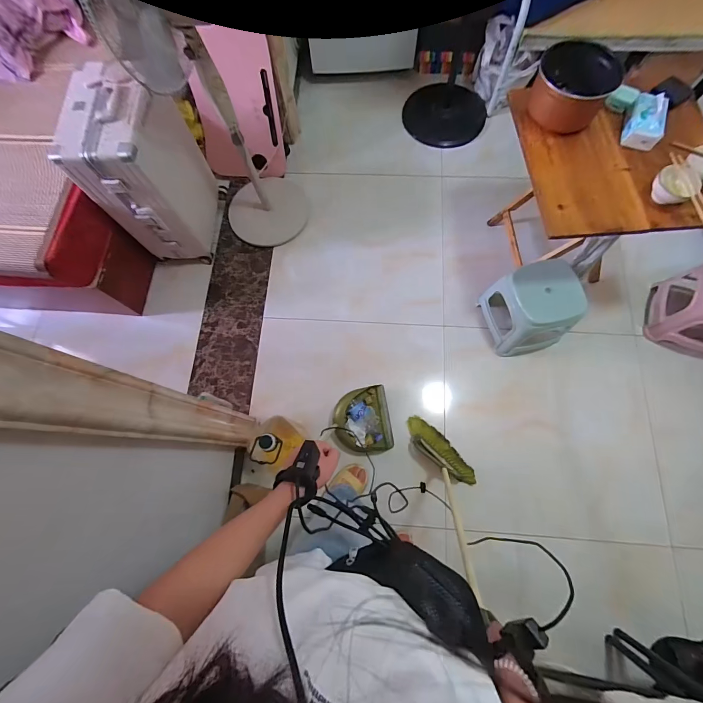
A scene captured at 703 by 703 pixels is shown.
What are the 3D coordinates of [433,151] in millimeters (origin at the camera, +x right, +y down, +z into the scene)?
(447, -1090, 1898)

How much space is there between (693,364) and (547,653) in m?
1.240

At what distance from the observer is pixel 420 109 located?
185.2cm

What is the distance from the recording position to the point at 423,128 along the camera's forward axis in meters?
1.876

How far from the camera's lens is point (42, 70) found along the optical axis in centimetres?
148.4

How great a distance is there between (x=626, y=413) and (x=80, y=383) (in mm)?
1750

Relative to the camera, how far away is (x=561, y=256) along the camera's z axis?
4.388ft

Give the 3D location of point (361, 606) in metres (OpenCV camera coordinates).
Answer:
(0.010, 0.259, 0.354)

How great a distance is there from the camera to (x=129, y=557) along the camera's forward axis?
27.49 inches

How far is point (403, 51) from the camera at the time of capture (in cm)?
184.7

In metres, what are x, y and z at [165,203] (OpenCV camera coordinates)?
(-0.698, -0.555, 1.305)

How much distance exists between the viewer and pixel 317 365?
1.566m

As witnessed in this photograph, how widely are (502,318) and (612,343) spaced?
0.444m

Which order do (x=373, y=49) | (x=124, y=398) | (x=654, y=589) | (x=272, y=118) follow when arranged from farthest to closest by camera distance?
(x=373, y=49) > (x=272, y=118) > (x=654, y=589) > (x=124, y=398)

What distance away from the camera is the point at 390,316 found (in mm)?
1593

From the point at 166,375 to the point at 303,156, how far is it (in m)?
1.387

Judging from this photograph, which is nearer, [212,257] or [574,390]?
[574,390]

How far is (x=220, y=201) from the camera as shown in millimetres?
1746

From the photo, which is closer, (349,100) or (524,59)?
(524,59)

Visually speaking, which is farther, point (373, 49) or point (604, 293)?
point (373, 49)

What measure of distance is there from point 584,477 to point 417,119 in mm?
1898

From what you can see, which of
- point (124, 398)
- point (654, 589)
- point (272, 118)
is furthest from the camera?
point (272, 118)

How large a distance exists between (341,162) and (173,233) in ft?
3.506
